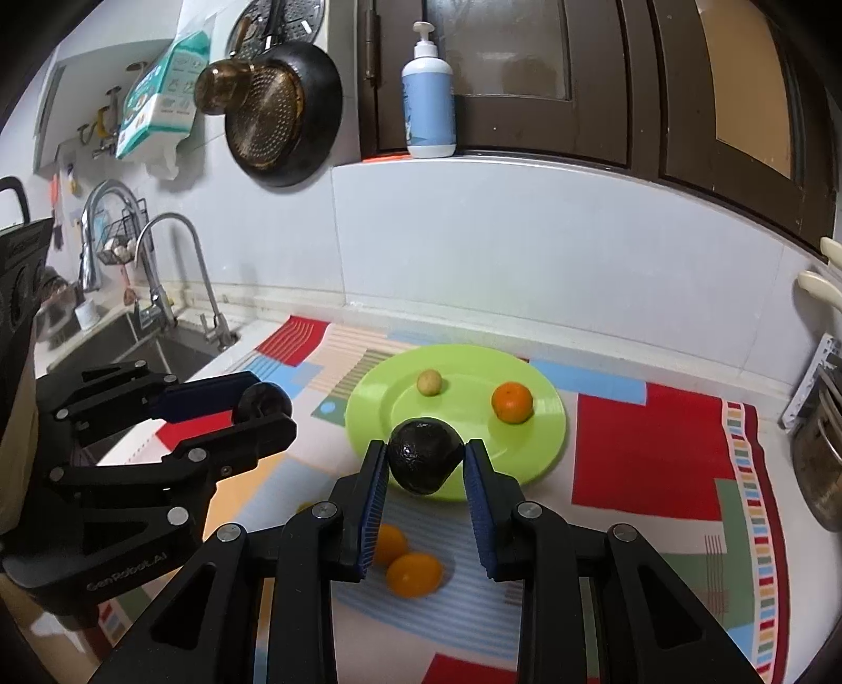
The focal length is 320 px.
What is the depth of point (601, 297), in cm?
32.8
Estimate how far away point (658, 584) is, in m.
0.045
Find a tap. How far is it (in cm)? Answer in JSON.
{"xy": [217, 333], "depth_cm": 47.0}
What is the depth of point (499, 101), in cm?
29.6
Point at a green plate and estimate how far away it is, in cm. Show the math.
Position in the image: (387, 398)
Edges: (353, 391), (565, 425)
Size in the image = √((565 − 353)² + (425 − 391)²) = 215 px
Physical size ≈ 22.0 cm
Depth = focal length × physical size ÷ size in the image = 320 × 22.0 ÷ 215 = 32.7 cm
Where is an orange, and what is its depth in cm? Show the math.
Position in the image: (513, 398)
Edges: (512, 382), (512, 423)
Size in the image = 423 − 382 = 41 px
Physical size ≈ 4.0 cm
Depth = focal length × physical size ÷ size in the image = 320 × 4.0 ÷ 41 = 31.2 cm
